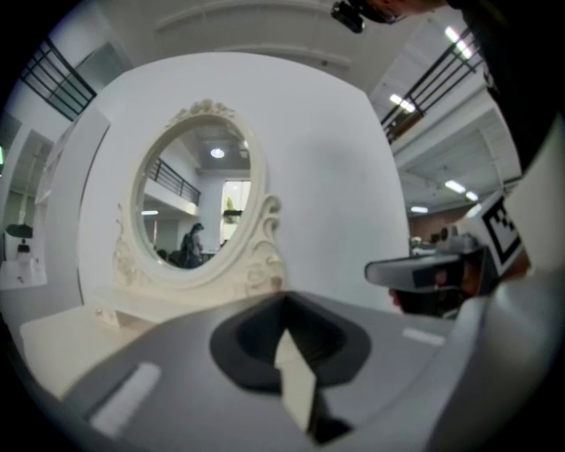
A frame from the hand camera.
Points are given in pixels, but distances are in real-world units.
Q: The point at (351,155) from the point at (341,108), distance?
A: 32.2 centimeters.
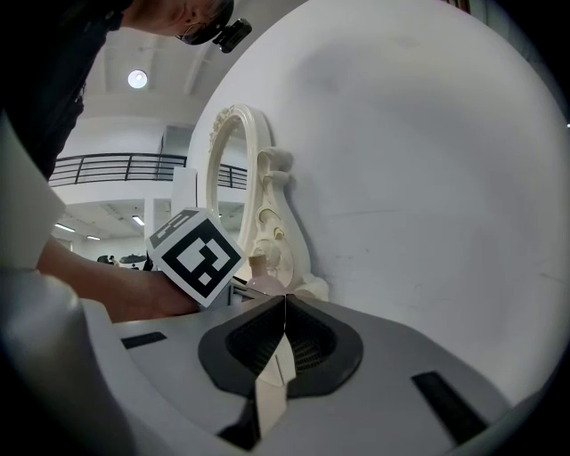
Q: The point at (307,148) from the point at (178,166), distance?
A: 398.2 centimeters.
